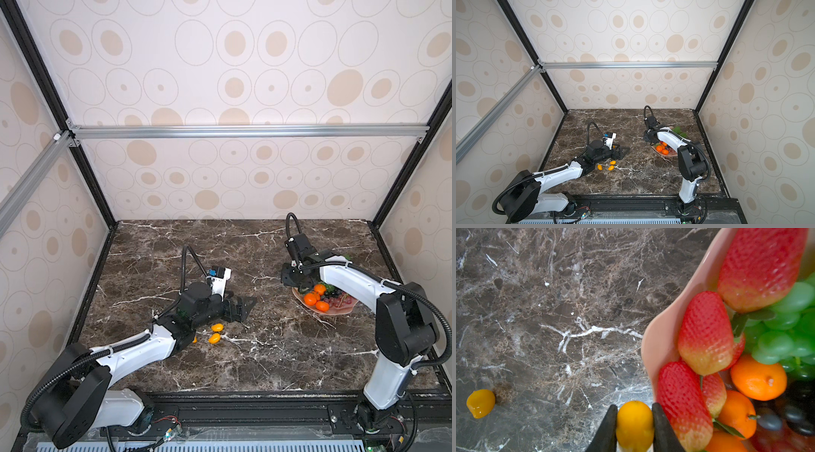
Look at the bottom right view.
**Q: Based on the wrist camera image, which vertical direction must the end effector shift to point directly at the fruit bowl at (660, 336)? Return JSON.**
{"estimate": "up"}

**fingertips to the fruit bowl at (660, 336), forward component along the tool axis only? Measure in centimeters. Return JSON.**
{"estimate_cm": 3.1}

**Relative to my fingertips, how far to the side is the fruit bowl at (660, 336)? Measure in centimeters. Return JSON. Positive means right.**
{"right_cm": 2.2}

